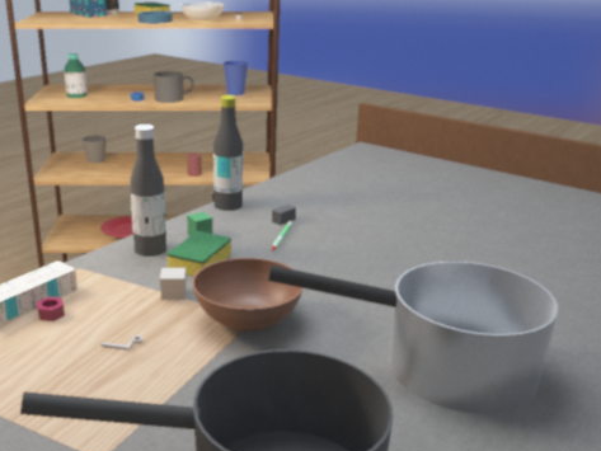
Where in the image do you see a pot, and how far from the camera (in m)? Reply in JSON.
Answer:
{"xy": [454, 353], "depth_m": 0.896}

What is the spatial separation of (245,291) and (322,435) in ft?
1.157

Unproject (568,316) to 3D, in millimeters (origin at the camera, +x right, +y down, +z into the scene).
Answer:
(408, 141, 1162)

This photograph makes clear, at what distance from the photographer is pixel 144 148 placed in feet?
4.045

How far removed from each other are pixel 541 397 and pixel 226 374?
0.428 m

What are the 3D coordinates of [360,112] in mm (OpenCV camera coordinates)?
(156, -300, 1983)

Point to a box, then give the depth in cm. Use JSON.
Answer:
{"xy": [23, 294], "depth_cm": 107.5}

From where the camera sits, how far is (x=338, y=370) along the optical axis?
813 mm

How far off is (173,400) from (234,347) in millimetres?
149

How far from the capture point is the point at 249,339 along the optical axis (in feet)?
3.455

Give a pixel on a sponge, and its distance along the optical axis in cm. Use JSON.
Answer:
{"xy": [200, 252], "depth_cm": 124.2}

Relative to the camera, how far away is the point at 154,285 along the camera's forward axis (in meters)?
1.196

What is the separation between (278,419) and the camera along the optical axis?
854 mm

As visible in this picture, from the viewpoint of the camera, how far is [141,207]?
1260 mm

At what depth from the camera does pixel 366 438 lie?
80.3 cm

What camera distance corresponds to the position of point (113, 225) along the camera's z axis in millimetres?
2513

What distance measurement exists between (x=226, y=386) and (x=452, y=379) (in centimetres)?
28.9
